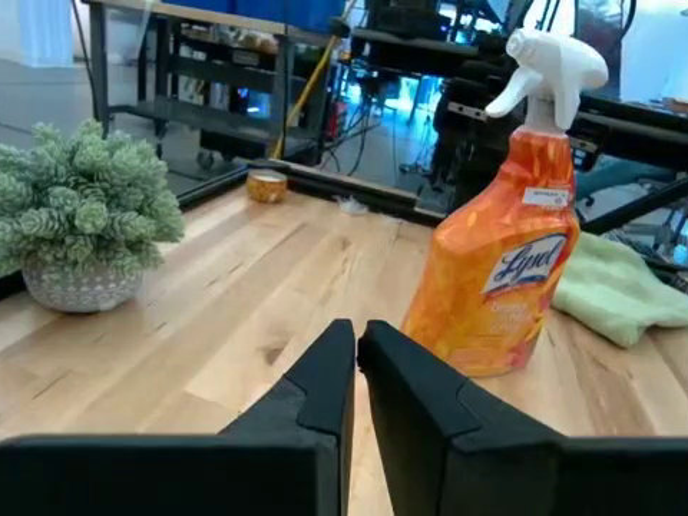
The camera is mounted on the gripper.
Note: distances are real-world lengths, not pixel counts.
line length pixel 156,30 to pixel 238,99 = 64.7 cm.
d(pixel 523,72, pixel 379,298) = 26.1 cm.
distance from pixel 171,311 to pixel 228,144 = 303.2 cm.
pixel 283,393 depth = 6.8 cm.
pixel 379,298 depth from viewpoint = 50.7 cm.
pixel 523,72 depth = 33.9 cm.
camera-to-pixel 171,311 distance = 40.8 cm.
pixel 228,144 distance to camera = 324.3 cm.
